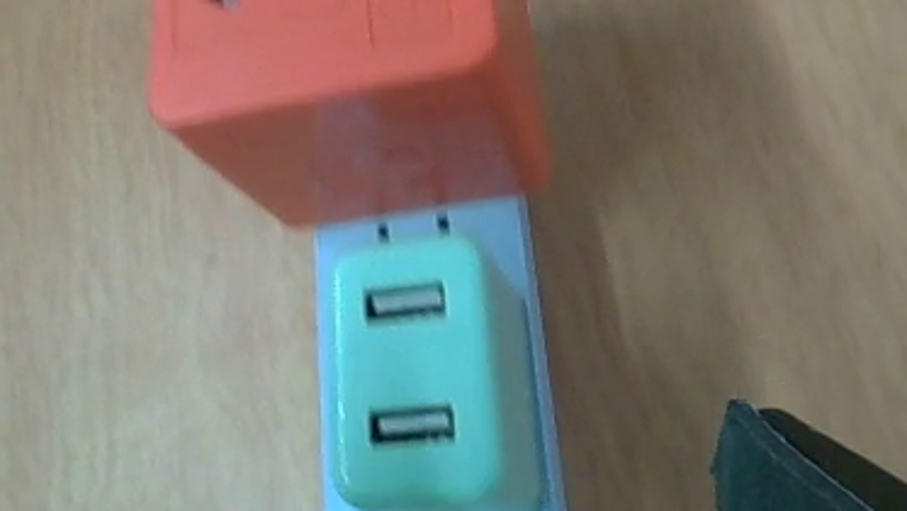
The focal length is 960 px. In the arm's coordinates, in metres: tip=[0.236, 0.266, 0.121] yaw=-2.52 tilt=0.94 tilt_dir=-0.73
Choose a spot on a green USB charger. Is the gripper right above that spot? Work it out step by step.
Green USB charger: at (431, 410)
Where the gripper would land: (426, 500)
Offset right in the image: about 0.002 m
Offset up in the image: about 0.012 m
Image right, in the arm's axes = (cos(yaw), sin(yaw)) = (cos(-2.52), sin(-2.52)) = (-0.813, -0.582)
Image up, in the arm's axes = (-sin(yaw), cos(yaw)) = (0.582, -0.813)
Move = offset right * image right + offset up * image up = 0.002 * (-0.813, -0.582) + 0.012 * (0.582, -0.813) = (0.005, -0.011) m
Goal = tip + move = (0.236, 0.266) + (0.005, -0.011) = (0.241, 0.255) m
Distance to move = sqrt(0.005^2 + (-0.011)^2) = 0.012 m
Lined up (within 0.02 m)? 0.012 < 0.02, so yes
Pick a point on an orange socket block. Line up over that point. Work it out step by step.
Orange socket block: at (346, 59)
Where the gripper would land: (426, 500)
Offset right in the image: about -0.007 m
Offset up in the image: about 0.063 m
Image right, in the arm's axes = (cos(yaw), sin(yaw)) = (cos(-2.52), sin(-2.52)) = (-0.813, -0.582)
Image up, in the arm's axes = (-sin(yaw), cos(yaw)) = (0.582, -0.813)
Move = offset right * image right + offset up * image up = -0.007 * (-0.813, -0.582) + 0.063 * (0.582, -0.813) = (0.042, -0.047) m
Goal = tip + move = (0.236, 0.266) + (0.042, -0.047) = (0.278, 0.219) m
Distance to move = sqrt(0.042^2 + (-0.047)^2) = 0.063 m
Already lined up (within 0.02 m)? 0.063 >= 0.02, so no
